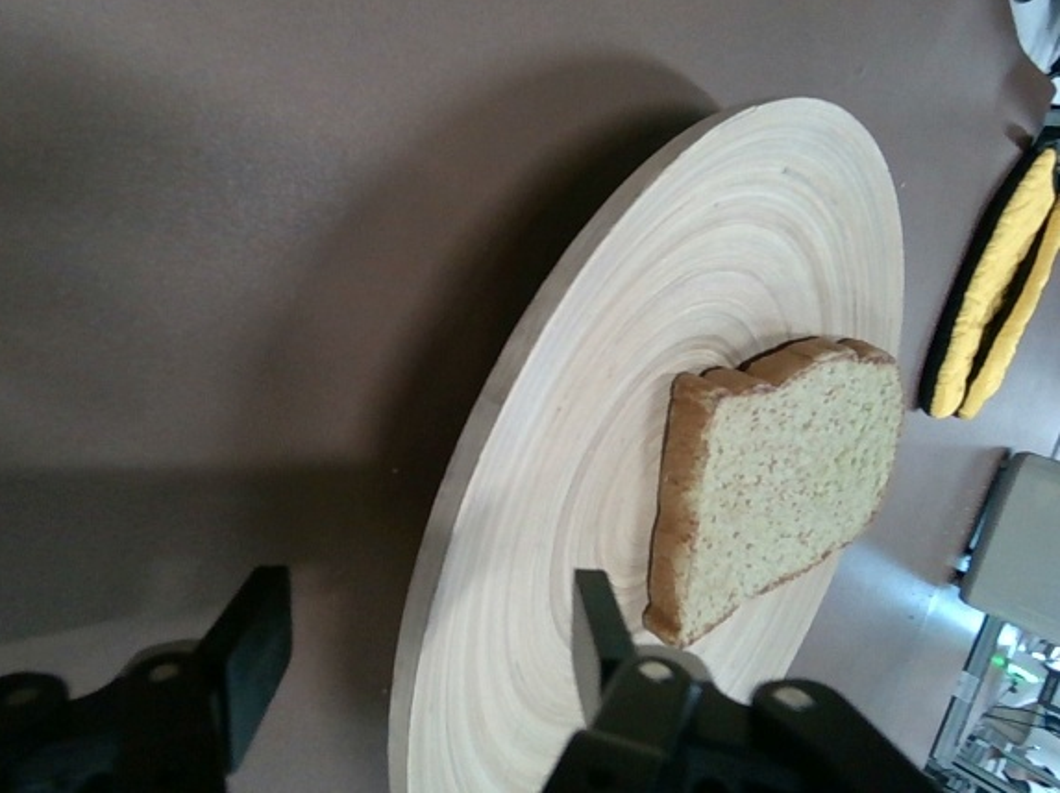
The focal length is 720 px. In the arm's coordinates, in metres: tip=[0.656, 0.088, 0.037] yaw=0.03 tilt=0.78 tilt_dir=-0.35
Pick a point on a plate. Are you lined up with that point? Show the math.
Plate: pixel (690, 331)
Where the gripper would land if lowered straight down: (428, 627)
Error right in the picture ≈ 0.150 m
Error up in the picture ≈ 0.031 m
Picture right, in the arm's axes = (cos(yaw), sin(yaw)) = (cos(0.03), sin(0.03)) = (1.000, 0.030)
Picture up, in the arm's axes = (-sin(yaw), cos(yaw)) = (-0.030, 1.000)
Move = error right · picture right + error up · picture up = 0.150 · (1.000, 0.030) + 0.031 · (-0.030, 1.000) = (0.149, 0.035) m
Goal = tip + move = (0.656, 0.088) + (0.149, 0.035) = (0.805, 0.123) m
Length of the move = √(0.149² + 0.035²) = 0.153 m
Lined up (within 0.02 m)? 0.153 ≥ 0.02, so no
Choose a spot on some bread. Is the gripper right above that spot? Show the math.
Bread: pixel (785, 477)
Where the gripper would land if lowered straight down: (428, 627)
Error right in the picture ≈ 0.203 m
Error up in the picture ≈ -0.044 m (as if seen from straight overhead; perspective puts the point's pixel above the landing spot)
Picture right, in the arm's axes = (cos(yaw), sin(yaw)) = (cos(0.03), sin(0.03)) = (1.000, 0.030)
Picture up, in the arm's axes = (-sin(yaw), cos(yaw)) = (-0.030, 1.000)
Move = error right · picture right + error up · picture up = 0.203 · (1.000, 0.030) + (-0.044) · (-0.030, 1.000) = (0.204, -0.038) m
Goal = tip + move = (0.656, 0.088) + (0.204, -0.038) = (0.860, 0.050) m
Length of the move = √(0.204² + (-0.038)²) = 0.208 m
Lined up (within 0.02 m)? 0.208 ≥ 0.02, so no
